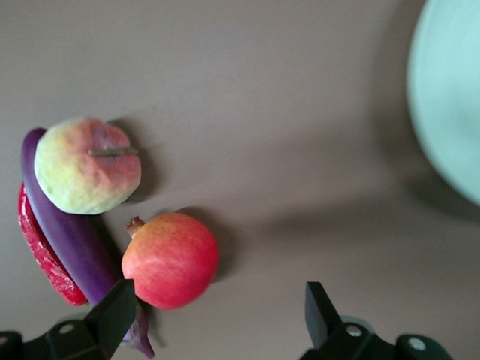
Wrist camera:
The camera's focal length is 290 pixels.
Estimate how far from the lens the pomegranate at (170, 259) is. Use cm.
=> Depth: 21.4 centimeters.
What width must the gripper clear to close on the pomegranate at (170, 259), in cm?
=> About 7.6 centimeters, judging by the image.
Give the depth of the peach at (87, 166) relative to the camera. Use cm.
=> Maybe 20.9 centimeters.
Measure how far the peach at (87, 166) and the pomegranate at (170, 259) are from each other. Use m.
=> approx 0.091 meters
